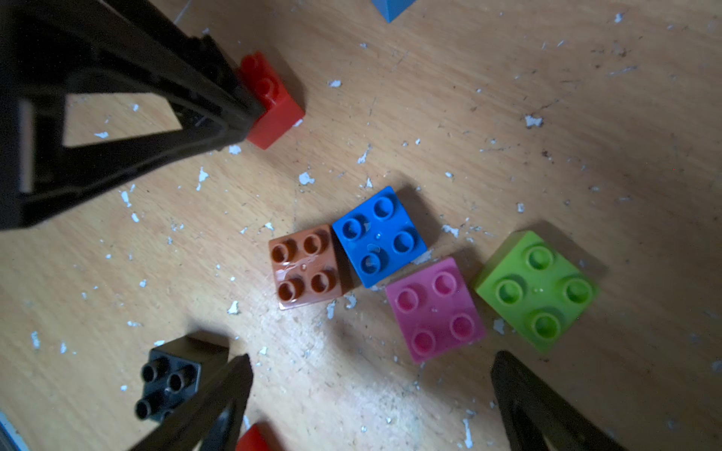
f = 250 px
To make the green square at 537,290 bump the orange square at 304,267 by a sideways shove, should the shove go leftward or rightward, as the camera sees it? leftward
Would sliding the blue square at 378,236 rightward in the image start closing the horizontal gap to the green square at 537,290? yes
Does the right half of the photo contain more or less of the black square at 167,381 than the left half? less
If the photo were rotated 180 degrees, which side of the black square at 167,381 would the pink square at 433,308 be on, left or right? left
